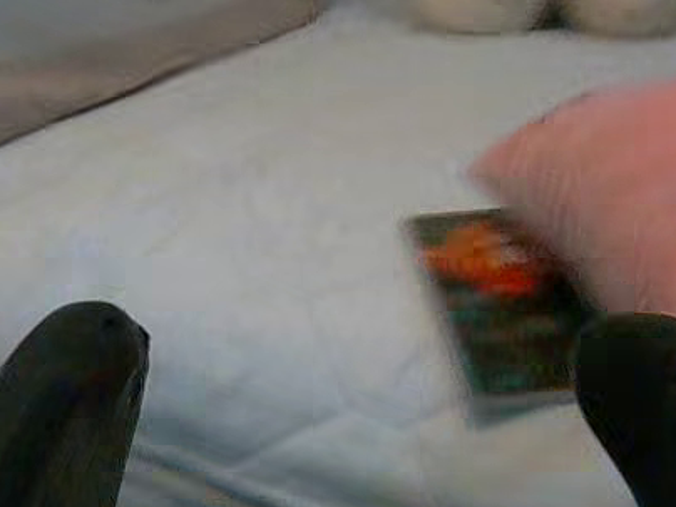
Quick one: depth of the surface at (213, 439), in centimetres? around 38.1cm
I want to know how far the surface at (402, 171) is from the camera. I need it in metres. around 0.632m
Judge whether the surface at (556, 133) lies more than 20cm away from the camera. yes
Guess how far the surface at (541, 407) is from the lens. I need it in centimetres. around 35.0cm
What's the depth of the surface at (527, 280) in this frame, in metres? around 0.435m
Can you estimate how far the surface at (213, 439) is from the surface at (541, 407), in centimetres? around 18.1cm
